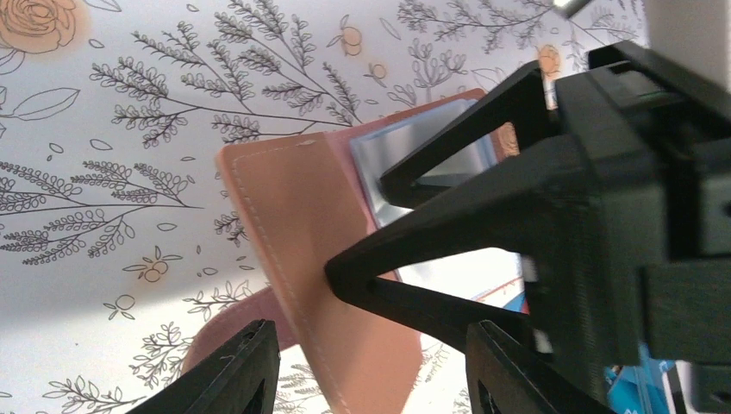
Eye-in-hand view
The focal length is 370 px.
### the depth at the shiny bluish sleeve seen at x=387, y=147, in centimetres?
about 18.0 centimetres

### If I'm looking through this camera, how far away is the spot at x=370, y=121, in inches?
about 7.0 inches

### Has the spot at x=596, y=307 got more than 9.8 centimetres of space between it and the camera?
no

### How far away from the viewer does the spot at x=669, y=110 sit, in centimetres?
about 7.3 centimetres

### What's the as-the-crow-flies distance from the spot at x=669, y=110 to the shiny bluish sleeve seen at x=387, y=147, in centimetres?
about 11.8 centimetres

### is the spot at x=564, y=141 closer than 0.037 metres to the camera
no

